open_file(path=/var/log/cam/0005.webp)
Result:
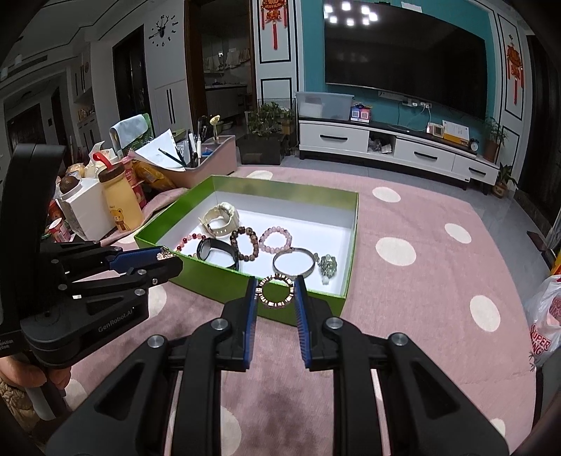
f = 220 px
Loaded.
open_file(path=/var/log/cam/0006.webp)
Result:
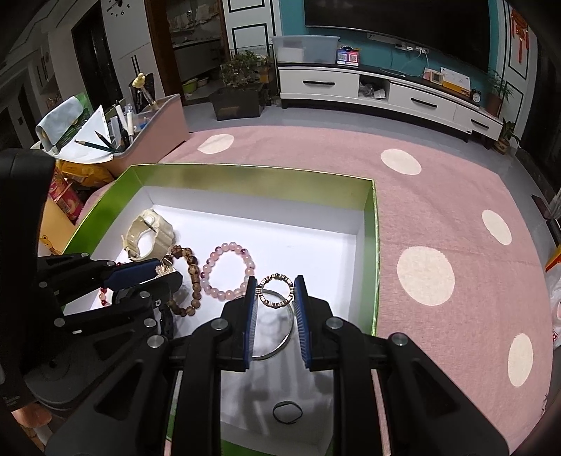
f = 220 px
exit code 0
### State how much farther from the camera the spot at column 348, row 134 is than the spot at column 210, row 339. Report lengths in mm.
I'd say 283 mm.

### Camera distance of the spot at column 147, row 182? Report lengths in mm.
Estimated at 237 mm.

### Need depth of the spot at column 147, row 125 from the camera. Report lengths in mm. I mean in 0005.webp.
I'd estimate 570 mm.

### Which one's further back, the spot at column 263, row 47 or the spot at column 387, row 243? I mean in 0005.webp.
The spot at column 263, row 47 is the more distant one.

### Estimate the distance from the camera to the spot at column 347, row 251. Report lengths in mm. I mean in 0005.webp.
Roughly 321 mm.

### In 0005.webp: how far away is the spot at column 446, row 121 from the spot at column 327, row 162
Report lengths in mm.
Looks like 1329 mm.

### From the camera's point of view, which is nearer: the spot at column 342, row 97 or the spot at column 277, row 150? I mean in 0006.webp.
That's the spot at column 277, row 150.

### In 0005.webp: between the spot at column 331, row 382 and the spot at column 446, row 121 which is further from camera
The more distant is the spot at column 446, row 121.

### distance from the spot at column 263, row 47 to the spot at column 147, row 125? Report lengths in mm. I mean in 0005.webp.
Roughly 1797 mm in a straight line.

